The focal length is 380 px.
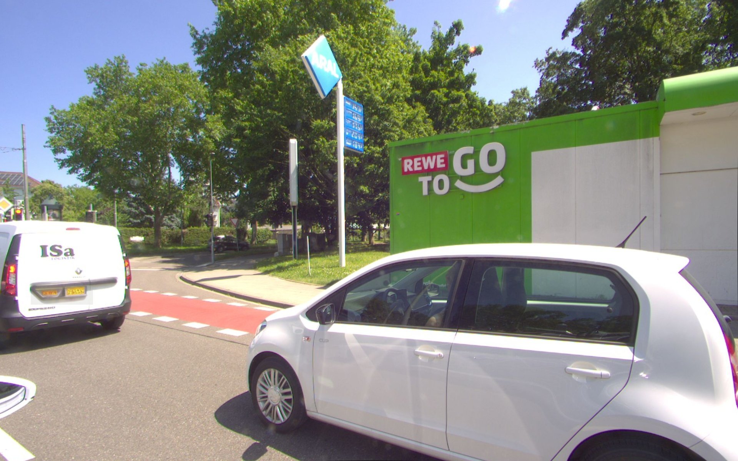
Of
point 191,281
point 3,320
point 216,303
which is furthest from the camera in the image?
point 191,281

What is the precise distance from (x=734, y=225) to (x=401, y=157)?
6844 millimetres

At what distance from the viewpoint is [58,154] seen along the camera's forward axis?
34.3m

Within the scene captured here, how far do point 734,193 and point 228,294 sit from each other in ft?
37.3

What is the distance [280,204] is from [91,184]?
28407 mm

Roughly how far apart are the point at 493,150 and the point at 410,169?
2.12 metres

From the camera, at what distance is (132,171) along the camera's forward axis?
4216cm

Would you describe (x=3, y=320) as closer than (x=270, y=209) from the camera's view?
Yes

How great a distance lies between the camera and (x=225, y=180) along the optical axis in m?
43.1

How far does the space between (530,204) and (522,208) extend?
185 mm

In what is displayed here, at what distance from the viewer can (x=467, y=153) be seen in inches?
354

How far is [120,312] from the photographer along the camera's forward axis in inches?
240

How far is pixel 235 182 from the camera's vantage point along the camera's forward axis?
4854cm

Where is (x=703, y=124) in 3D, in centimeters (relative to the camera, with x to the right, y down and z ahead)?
(619, -202, 700)

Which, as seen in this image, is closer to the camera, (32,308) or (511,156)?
(32,308)

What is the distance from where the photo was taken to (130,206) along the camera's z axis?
58.2 m

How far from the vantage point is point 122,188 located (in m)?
41.0

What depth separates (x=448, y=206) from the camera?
371 inches

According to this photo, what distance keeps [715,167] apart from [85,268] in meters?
10.8

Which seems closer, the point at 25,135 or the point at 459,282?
the point at 459,282

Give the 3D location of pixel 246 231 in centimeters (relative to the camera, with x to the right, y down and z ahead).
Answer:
(-2140, -108, 6593)

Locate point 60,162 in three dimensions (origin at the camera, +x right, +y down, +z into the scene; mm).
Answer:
(-31015, -7214, 37897)

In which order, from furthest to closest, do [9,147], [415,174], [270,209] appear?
[9,147] → [270,209] → [415,174]
